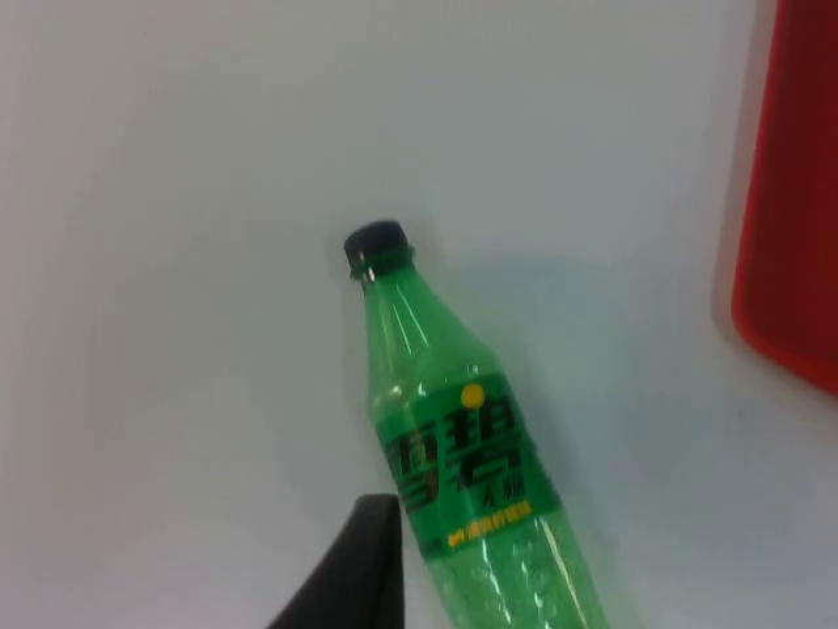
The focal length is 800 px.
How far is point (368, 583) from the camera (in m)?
0.089
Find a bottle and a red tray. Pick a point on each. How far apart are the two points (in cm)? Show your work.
Bottle: at (490, 524), depth ≈ 31.2 cm
Red tray: at (787, 271), depth ≈ 40.2 cm
Difference across the image ≈ 18.6 cm
Depth difference = 40.2 - 31.2 = 9.0 cm
Distance = √(difference across the image² + depth difference²) = √(18.6² + 9.0²) = 20.7 cm
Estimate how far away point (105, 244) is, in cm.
39.5
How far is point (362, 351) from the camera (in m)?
0.385
